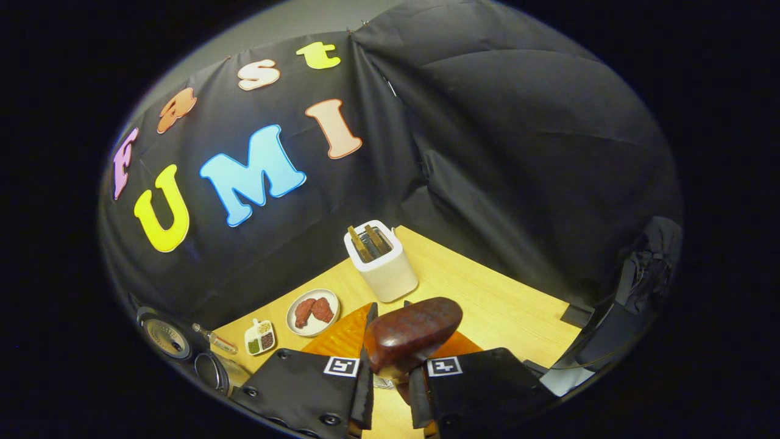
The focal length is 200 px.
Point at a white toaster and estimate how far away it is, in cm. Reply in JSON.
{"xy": [384, 262], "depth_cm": 43.1}
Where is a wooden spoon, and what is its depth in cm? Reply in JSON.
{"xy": [414, 332], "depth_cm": 6.0}
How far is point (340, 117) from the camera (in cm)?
73.5
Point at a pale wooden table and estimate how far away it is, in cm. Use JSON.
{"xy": [499, 305], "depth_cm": 37.2}
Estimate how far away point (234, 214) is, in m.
0.560
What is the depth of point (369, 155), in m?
0.862
